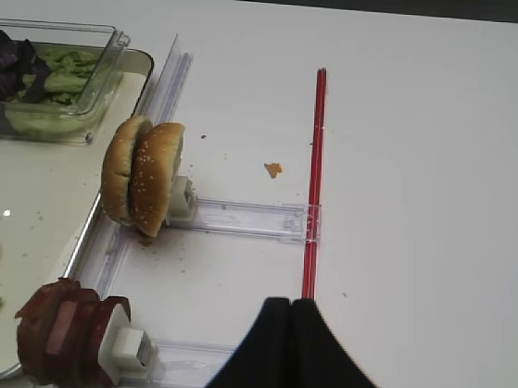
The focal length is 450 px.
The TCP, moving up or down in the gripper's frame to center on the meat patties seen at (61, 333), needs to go 0.10 m down.
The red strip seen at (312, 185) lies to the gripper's right.
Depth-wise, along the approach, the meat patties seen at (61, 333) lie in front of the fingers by 0.13 m.
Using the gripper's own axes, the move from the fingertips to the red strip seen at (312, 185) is 0.02 m right, 0.07 m down and 0.32 m forward.
